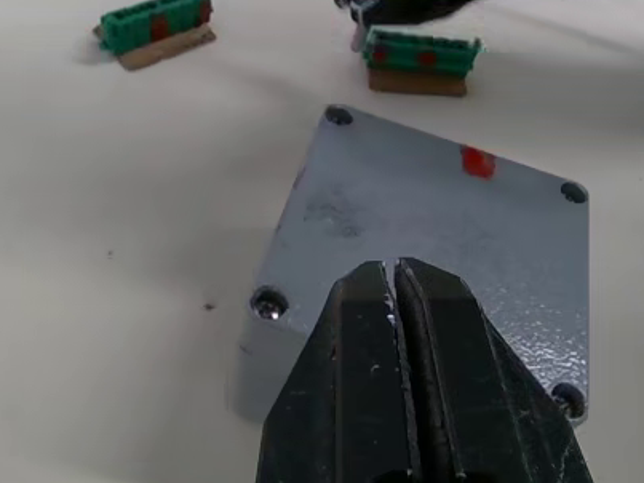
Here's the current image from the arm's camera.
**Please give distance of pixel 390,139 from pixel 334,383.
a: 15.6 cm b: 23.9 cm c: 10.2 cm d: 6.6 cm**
c

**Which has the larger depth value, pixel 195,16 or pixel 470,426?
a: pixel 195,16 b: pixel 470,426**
a

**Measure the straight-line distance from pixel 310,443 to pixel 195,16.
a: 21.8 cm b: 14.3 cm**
a

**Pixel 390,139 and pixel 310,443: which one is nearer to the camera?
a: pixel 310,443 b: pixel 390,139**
a

